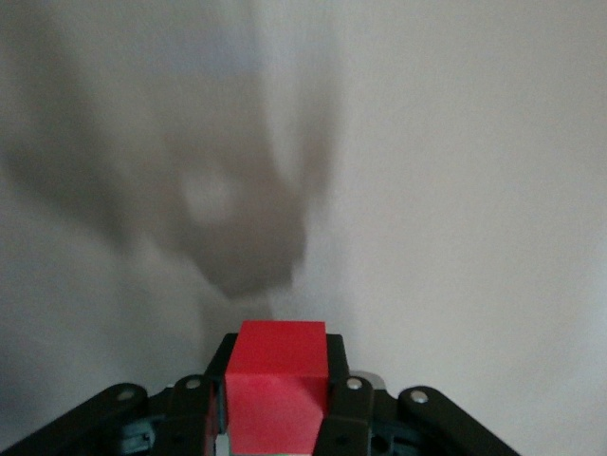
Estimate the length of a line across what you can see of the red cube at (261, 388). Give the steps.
Real size ≈ 3.2 cm
Opposite edges: (225, 388), (327, 388)
Size in the image = 327 − 225 = 102 px
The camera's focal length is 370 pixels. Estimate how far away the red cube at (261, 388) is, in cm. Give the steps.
Distance = focal length × real size / size in the image = 370 × 3.2 / 102 = 11.6 cm
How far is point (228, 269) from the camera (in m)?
0.188
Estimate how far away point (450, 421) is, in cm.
9.8
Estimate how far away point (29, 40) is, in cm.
13.1
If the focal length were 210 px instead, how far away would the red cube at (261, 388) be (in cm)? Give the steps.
Distance = focal length × real size / size in the image = 210 × 3.2 / 102 = 6.6 cm
